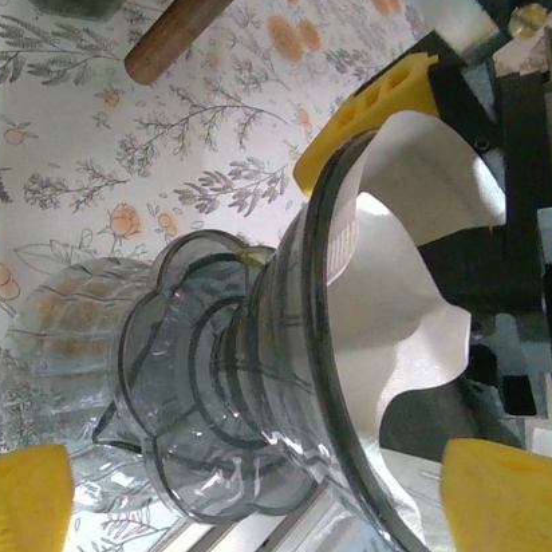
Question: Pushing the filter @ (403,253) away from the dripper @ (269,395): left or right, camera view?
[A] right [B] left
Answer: A

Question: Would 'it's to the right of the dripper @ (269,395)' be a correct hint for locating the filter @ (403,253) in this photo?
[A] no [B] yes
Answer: B

